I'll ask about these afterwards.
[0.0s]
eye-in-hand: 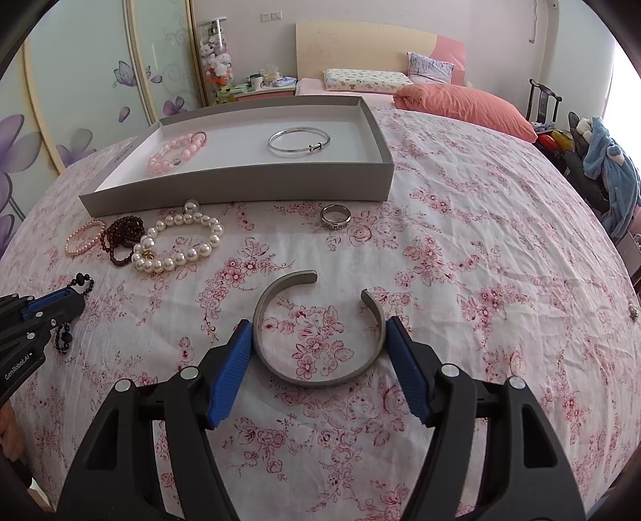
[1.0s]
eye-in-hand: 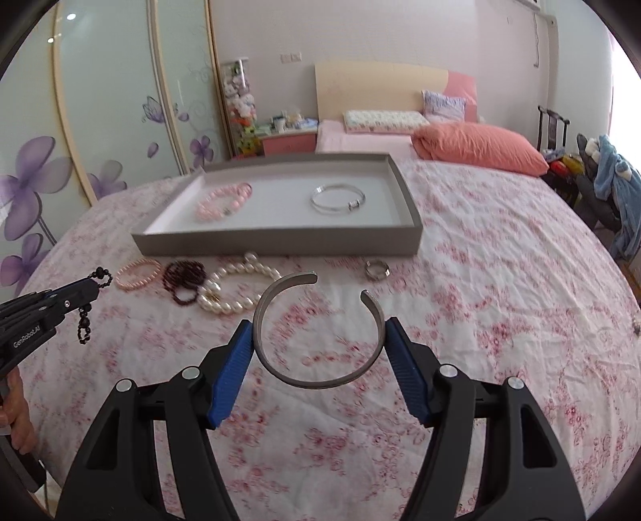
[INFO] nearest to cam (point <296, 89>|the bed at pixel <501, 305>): The bed at pixel <501, 305>
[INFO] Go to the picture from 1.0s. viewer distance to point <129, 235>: 0.30m
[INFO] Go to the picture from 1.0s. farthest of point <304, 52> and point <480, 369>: Point <304, 52>
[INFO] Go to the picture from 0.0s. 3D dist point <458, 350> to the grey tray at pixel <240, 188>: 0.18m
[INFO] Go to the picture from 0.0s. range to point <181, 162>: 0.24m
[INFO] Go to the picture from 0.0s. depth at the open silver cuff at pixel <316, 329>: 0.12m
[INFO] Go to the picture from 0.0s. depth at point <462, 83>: 1.51m
